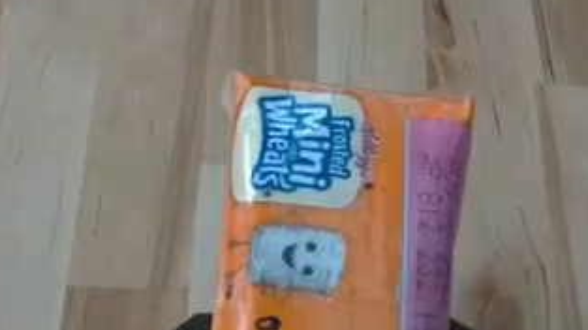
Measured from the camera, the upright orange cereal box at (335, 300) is nine centimetres away.
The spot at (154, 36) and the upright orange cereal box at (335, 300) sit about twenty centimetres from each other.
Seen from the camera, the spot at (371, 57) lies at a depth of twenty-six centimetres.
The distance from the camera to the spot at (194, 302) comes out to twenty-one centimetres.
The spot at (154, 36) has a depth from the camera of twenty-six centimetres.
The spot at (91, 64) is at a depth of twenty-five centimetres.
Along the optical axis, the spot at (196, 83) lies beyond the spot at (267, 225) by sixteen centimetres.
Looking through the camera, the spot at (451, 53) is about twenty-six centimetres away.
